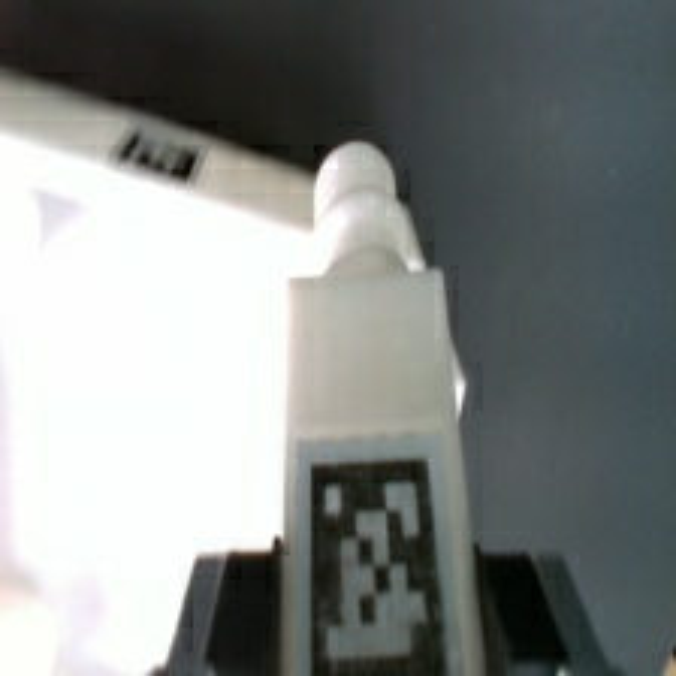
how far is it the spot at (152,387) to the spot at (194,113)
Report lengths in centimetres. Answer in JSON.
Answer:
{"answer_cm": 6}
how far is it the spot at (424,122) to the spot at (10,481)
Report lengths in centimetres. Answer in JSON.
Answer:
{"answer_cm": 18}
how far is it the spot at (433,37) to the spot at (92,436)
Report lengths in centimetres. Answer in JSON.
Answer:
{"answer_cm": 15}
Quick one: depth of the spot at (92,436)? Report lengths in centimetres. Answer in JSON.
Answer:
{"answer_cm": 19}
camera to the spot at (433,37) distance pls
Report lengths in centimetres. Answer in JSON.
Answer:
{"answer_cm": 16}
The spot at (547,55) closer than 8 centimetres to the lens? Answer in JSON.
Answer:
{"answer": false}
